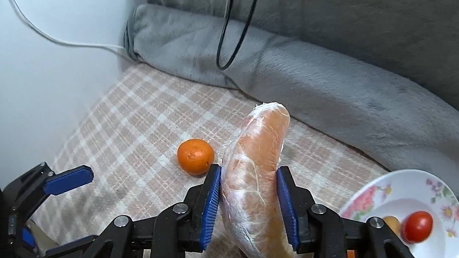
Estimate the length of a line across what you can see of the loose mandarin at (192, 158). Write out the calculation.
Physical size: about 3.6 cm
Edge pixels: (184, 171), (205, 141)
Apparent size = sqrt((205 - 184)^2 + (171 - 141)^2) = 37 px
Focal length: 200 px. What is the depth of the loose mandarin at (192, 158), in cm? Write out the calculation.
Depth = focal length * physical size / apparent size = 200 * 3.6 / 37 = 19.5 cm
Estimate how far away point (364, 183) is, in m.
0.165
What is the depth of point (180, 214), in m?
0.072
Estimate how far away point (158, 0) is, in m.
0.279
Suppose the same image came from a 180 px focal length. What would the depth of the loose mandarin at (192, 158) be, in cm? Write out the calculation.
Depth = focal length * physical size / apparent size = 180 * 3.6 / 37 = 17.5 cm
